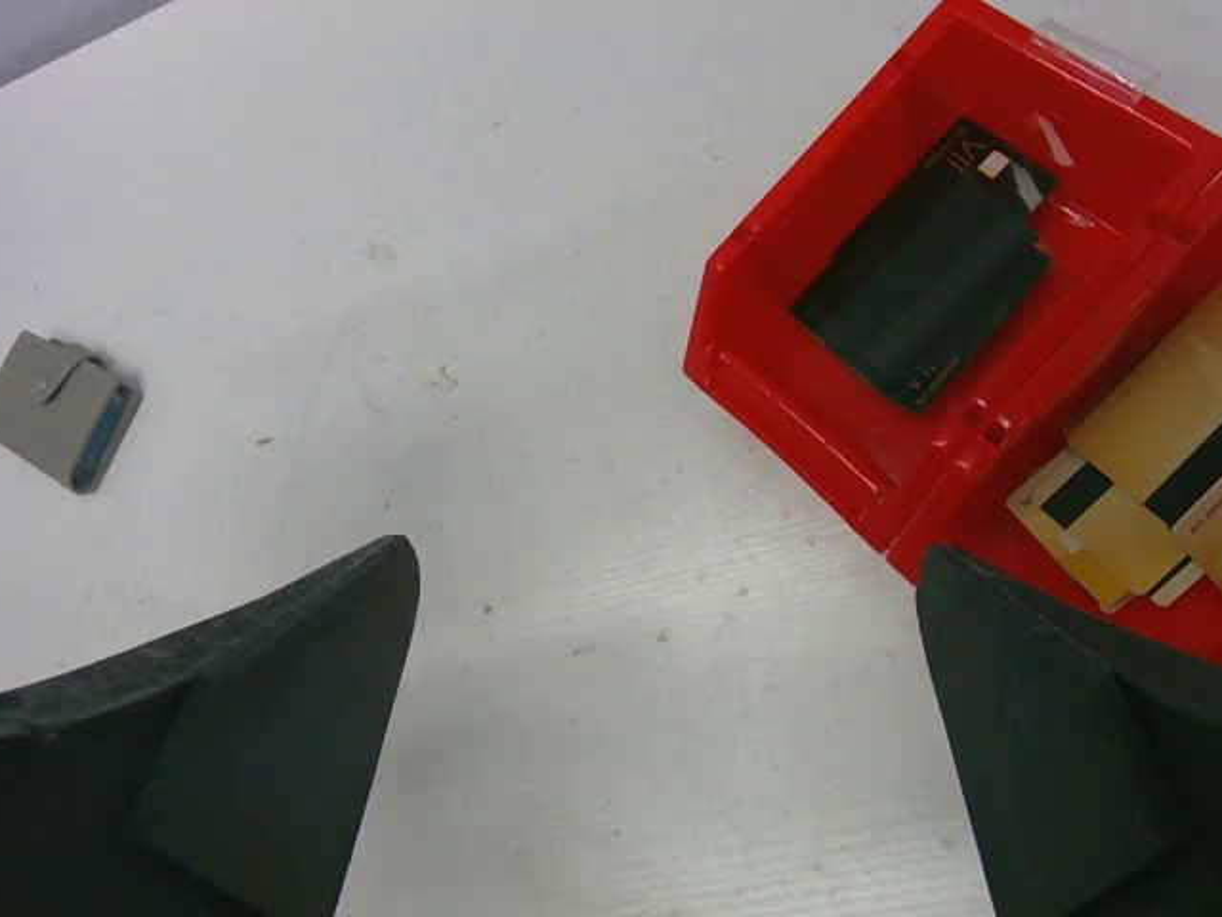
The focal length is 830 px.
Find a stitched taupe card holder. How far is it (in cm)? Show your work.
Location: (60, 405)
Endpoints: (31, 462), (88, 350)
Size in pixels = sqrt((88 - 31)**2 + (462 - 350)**2) = 126 px
True size ~ 8.0 cm
Depth = focal length * true size / size in pixels = 830 * 8.0 / 126 = 52.7 cm
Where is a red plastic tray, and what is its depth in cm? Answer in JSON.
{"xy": [1161, 228], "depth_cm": 27.1}
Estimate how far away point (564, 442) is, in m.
0.421
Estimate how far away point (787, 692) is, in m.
0.360
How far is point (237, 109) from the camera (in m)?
0.552
